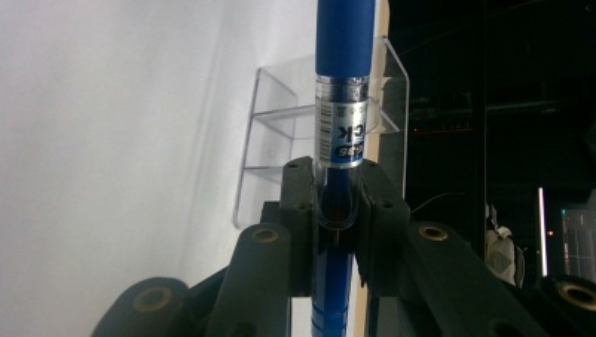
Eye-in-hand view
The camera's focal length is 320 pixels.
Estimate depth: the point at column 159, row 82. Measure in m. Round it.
0.18
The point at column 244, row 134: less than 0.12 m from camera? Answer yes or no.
No.
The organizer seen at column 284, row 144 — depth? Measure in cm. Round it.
28
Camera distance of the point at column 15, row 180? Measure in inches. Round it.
5
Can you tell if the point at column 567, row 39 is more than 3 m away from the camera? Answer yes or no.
No.
